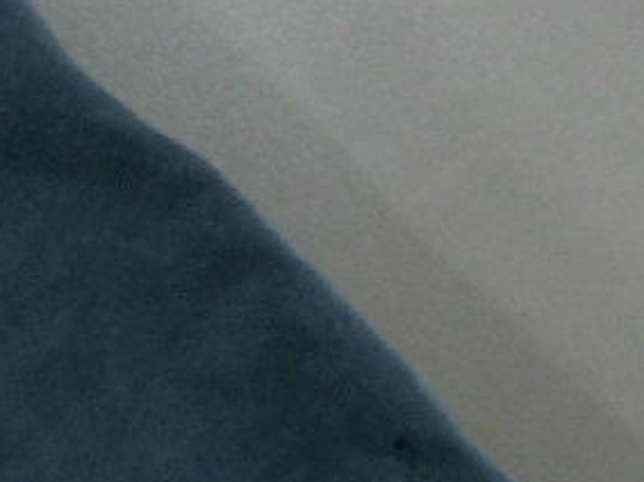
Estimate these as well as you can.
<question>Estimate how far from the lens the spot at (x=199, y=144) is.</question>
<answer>About 18.1 centimetres.</answer>
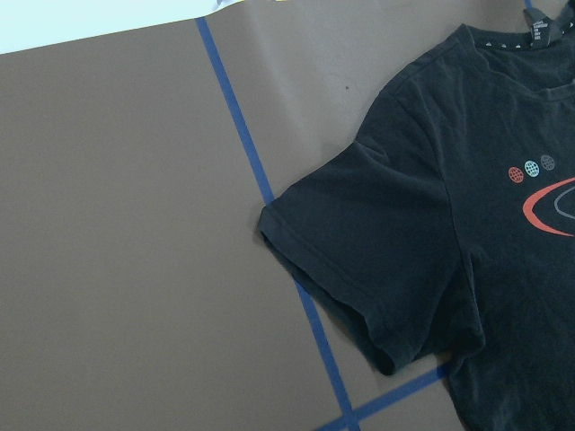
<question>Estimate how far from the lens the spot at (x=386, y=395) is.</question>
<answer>About 27.5 centimetres.</answer>
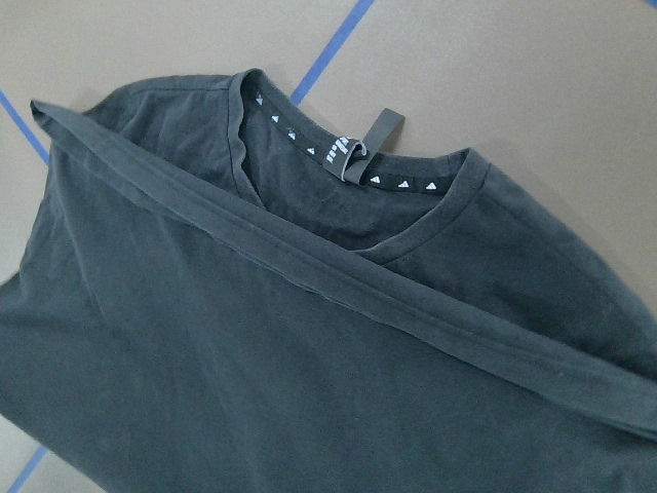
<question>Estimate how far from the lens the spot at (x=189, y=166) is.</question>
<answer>About 39.5 centimetres.</answer>
